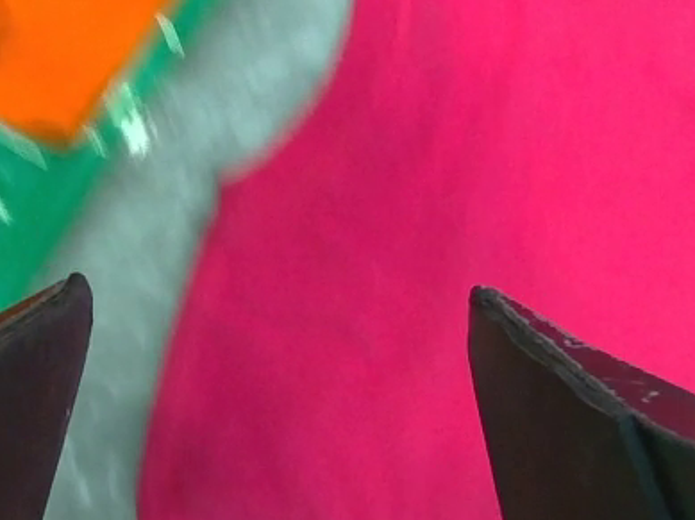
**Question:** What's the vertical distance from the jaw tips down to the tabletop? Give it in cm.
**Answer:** 16.7 centimetres

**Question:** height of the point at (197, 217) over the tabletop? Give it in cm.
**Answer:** 0.0 centimetres

